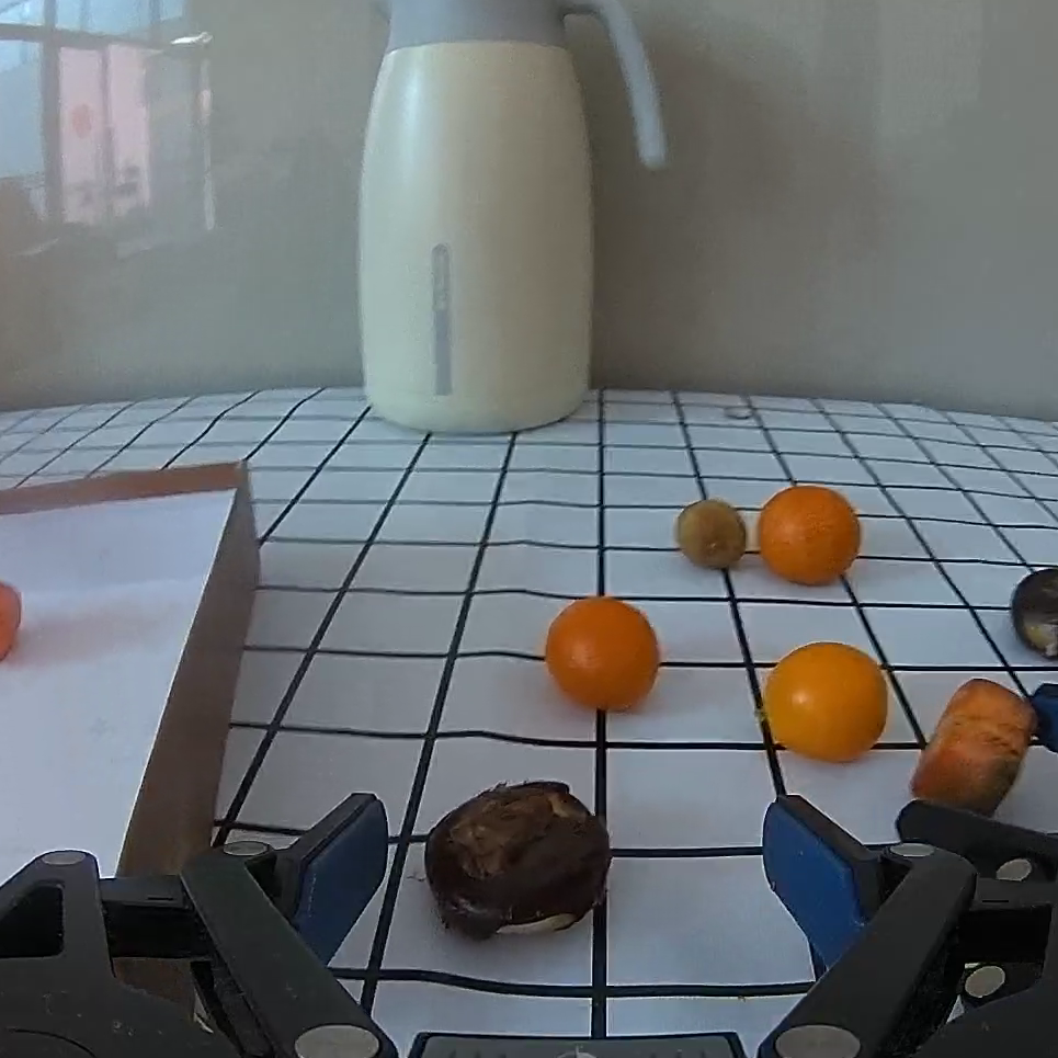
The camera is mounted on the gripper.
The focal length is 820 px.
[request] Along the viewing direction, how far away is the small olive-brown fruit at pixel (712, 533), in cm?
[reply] Around 30.4 cm.
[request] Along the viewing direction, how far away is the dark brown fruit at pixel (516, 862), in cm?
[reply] Around 16.2 cm.
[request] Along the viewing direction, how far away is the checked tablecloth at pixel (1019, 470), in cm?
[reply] Around 43.2 cm.
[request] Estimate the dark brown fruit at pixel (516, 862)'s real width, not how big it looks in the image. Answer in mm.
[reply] Around 40 mm.
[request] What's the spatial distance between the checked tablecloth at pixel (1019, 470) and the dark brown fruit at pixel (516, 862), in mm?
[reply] Around 408 mm.
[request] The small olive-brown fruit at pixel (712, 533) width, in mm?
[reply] Around 28 mm.
